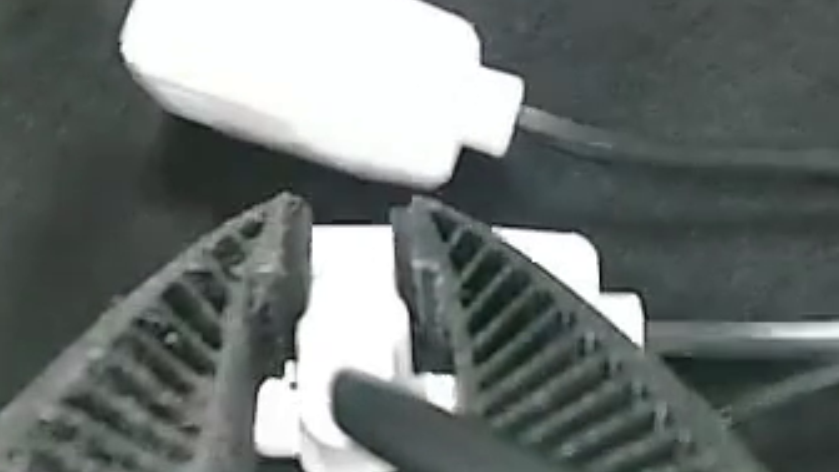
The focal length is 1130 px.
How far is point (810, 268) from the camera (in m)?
0.172
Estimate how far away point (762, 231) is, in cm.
17.4
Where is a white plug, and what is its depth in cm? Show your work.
Position in the image: (293, 53)
Endpoints: (132, 5), (516, 124)
Size in pixels = √((516 - 132)² + (124 - 5)²) = 402 px
True size ≈ 5.7 cm
Depth = focal length · true size / size in pixels = 1130 · 5.7 / 402 = 16.0 cm
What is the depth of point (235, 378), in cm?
10.2
